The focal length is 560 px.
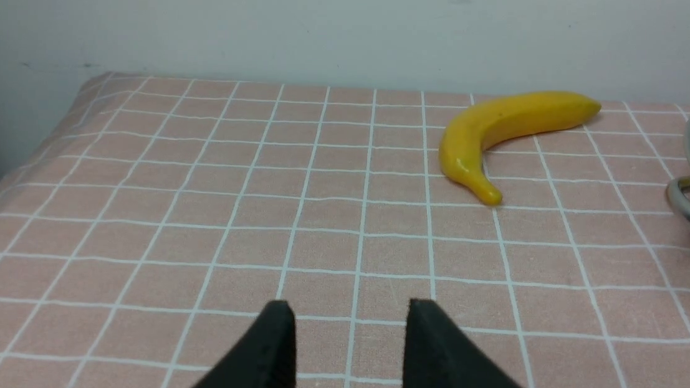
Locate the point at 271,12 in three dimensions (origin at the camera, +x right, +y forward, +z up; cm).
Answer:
(-7.0, 53.9, 17.3)

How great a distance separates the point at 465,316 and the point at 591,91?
1.117ft

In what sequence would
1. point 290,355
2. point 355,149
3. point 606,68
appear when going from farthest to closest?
point 606,68 > point 355,149 > point 290,355

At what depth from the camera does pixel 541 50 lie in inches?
21.36

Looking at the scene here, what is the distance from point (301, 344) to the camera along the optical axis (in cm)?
30.8

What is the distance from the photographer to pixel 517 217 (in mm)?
404

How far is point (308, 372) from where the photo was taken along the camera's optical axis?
0.293 meters

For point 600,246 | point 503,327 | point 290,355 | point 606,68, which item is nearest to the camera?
point 290,355

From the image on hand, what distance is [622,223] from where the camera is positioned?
0.399m

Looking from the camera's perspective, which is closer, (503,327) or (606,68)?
(503,327)

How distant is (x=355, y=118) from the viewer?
1.693 ft

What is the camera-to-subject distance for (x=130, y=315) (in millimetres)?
321

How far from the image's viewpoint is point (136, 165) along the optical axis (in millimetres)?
444

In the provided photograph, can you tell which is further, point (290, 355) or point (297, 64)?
point (297, 64)

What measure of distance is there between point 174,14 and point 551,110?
0.361 metres

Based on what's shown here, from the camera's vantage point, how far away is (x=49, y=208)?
0.399 metres

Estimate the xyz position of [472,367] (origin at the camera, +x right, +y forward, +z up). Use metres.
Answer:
(0.020, 0.087, -0.027)

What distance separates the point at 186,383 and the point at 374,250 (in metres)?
0.145

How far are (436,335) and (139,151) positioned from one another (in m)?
0.413

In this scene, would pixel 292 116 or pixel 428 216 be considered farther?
pixel 292 116

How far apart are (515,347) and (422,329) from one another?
0.758ft

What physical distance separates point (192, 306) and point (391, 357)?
119 millimetres

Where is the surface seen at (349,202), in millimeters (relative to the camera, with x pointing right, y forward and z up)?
(4, 413, -6)
